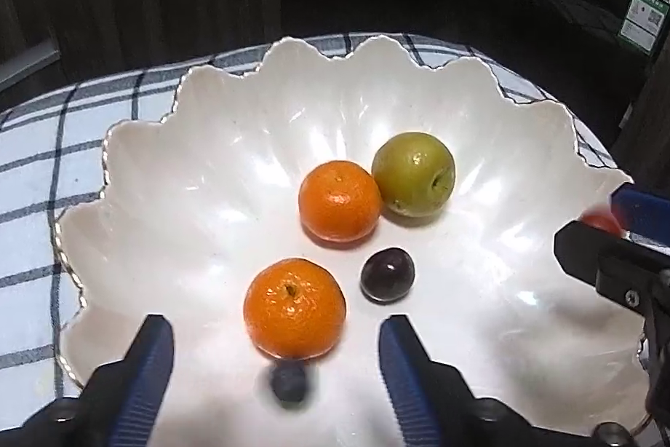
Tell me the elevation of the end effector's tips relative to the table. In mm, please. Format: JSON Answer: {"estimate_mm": 85}
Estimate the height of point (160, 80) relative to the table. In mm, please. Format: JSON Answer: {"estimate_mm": 0}
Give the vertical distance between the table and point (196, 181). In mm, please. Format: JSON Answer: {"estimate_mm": 28}
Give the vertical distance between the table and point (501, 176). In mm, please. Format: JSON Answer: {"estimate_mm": 30}
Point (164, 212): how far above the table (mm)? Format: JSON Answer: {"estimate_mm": 30}
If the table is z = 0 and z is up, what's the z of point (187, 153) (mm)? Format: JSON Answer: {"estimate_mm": 39}
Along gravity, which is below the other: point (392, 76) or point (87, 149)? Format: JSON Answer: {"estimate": "point (87, 149)"}
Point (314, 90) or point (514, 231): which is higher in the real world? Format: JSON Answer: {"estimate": "point (314, 90)"}
